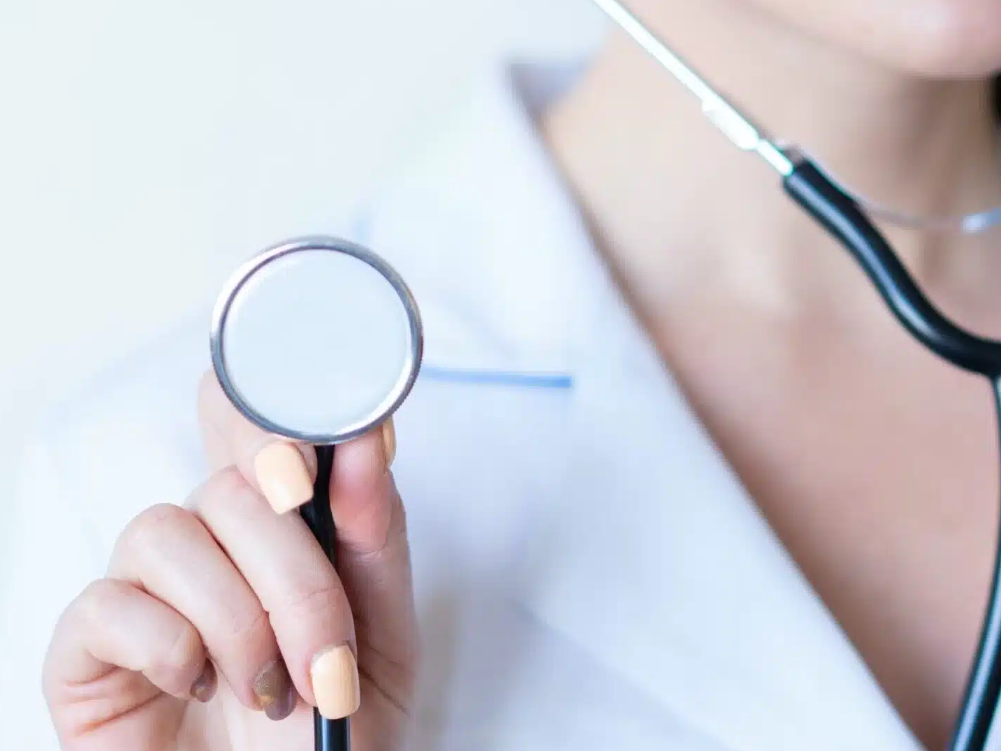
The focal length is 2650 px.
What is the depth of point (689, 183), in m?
0.803
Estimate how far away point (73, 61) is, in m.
0.844
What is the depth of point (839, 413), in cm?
79.9
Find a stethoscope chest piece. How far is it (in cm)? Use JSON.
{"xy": [316, 339], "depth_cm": 57.3}
